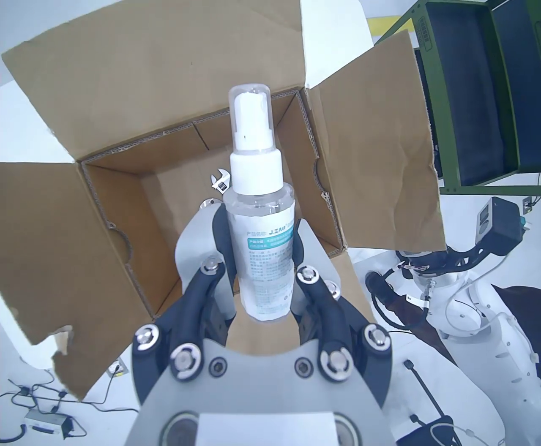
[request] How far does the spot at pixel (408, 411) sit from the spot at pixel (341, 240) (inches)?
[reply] 86.8
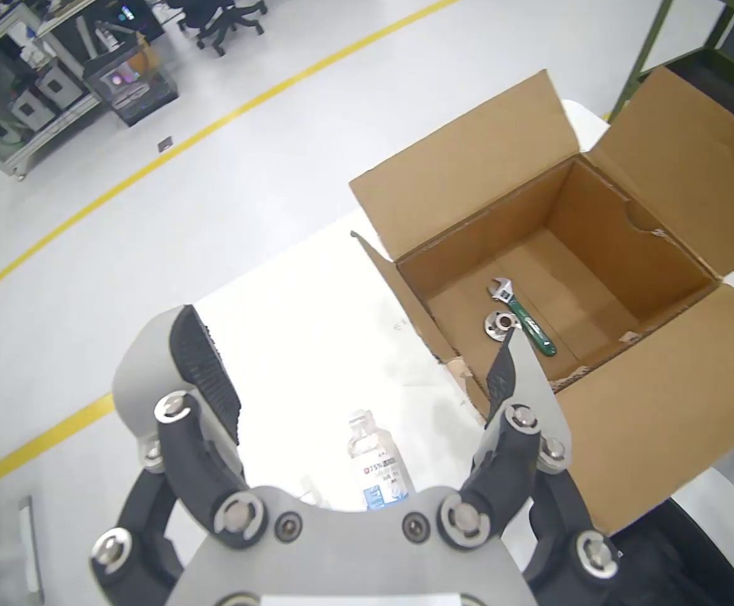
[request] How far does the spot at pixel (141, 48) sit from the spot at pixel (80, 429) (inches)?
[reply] 94.6
